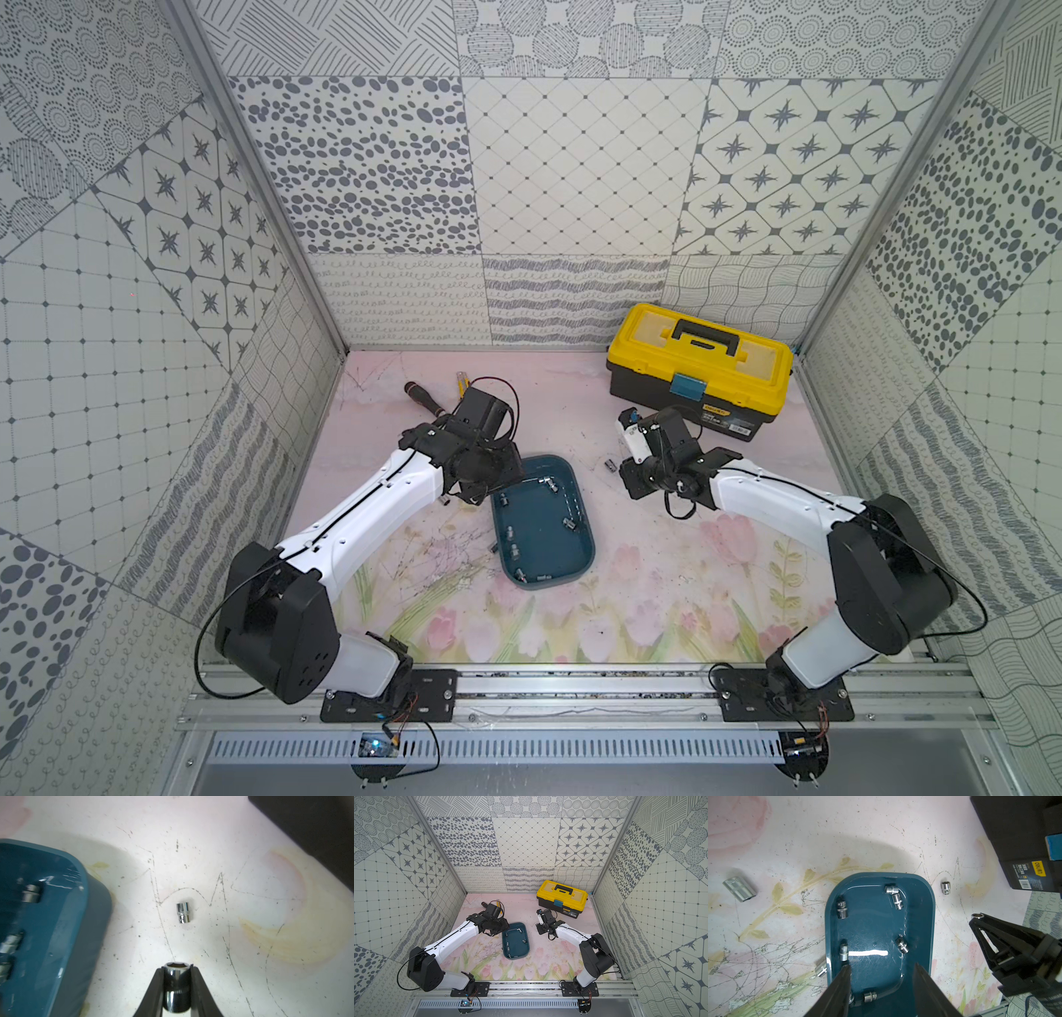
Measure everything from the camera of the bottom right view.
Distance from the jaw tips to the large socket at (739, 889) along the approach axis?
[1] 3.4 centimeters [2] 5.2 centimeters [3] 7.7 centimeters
3
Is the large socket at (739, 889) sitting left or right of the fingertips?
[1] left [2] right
1
